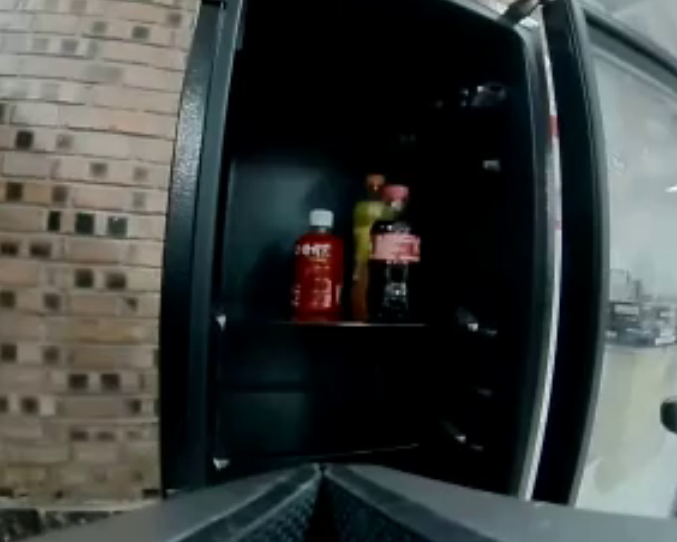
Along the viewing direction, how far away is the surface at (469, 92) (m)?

approximately 0.399 m

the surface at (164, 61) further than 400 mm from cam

yes

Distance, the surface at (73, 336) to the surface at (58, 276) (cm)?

approximately 13.9 cm

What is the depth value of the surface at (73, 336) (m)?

approximately 0.680 m

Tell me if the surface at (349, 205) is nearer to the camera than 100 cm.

yes

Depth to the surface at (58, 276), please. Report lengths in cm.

approximately 66.6 cm

